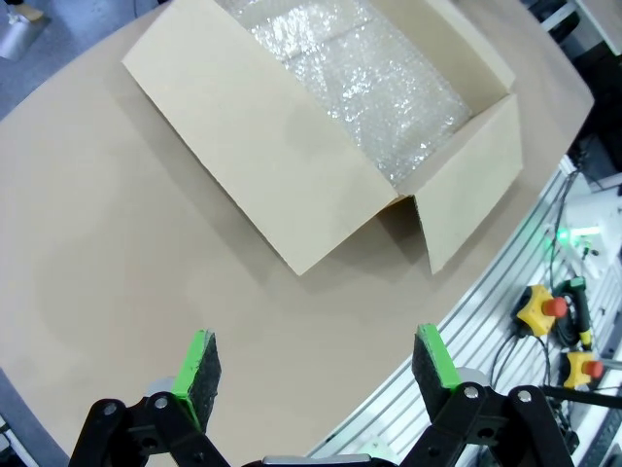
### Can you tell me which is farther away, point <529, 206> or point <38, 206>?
Point <529, 206>

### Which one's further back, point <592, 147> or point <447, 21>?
Point <592, 147>

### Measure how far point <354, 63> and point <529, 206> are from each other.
35 centimetres

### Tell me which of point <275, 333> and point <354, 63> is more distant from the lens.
Point <354, 63>

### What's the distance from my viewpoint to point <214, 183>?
39 centimetres

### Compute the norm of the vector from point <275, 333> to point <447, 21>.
46 centimetres

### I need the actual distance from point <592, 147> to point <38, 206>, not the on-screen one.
270 centimetres

